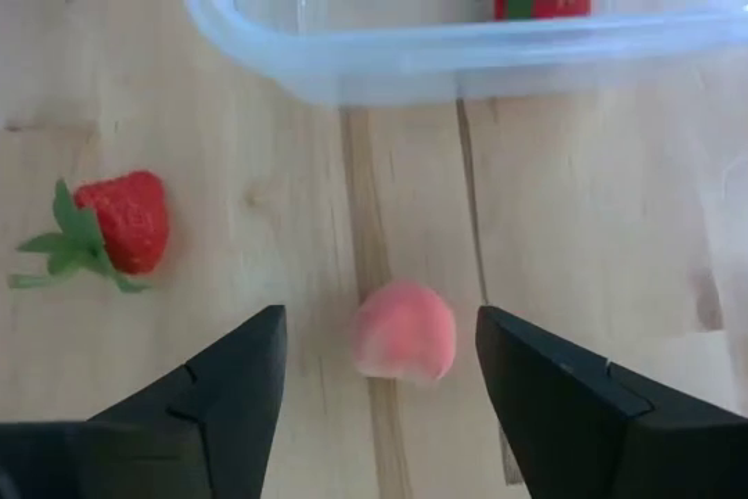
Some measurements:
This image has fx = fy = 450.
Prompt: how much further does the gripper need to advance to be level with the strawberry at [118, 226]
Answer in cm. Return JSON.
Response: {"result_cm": 3.3}

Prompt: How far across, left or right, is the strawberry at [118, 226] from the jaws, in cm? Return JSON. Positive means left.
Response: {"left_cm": 8.1}

